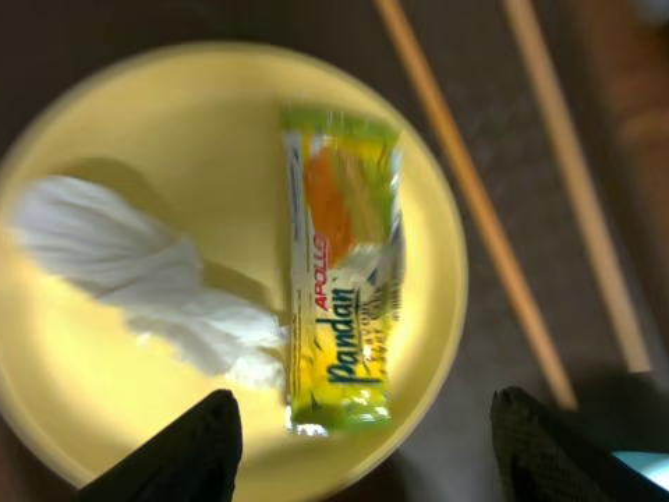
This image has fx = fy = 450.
**what's the real distance the snack wrapper @ x=342, y=152 to the plate @ x=162, y=131
[centimetres] Answer in JSON.**
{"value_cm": 7.6}

**How wide is the snack wrapper where the fingers would close on it? [centimetres] Answer in JSON.**
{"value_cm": 4.8}

**I need the length of the snack wrapper. [centimetres] Answer in JSON.**
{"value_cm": 13.5}

